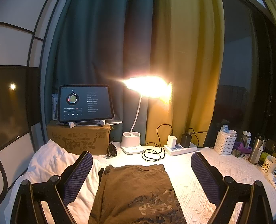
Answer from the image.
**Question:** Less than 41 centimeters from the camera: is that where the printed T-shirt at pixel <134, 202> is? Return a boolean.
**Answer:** true

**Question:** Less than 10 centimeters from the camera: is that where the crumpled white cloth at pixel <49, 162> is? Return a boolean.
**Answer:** false

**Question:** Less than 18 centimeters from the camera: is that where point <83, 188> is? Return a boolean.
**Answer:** false

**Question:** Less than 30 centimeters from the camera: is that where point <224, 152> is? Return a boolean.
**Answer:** false

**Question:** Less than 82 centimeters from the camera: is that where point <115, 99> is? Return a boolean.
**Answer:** true

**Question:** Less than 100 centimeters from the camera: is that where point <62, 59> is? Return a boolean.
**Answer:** true

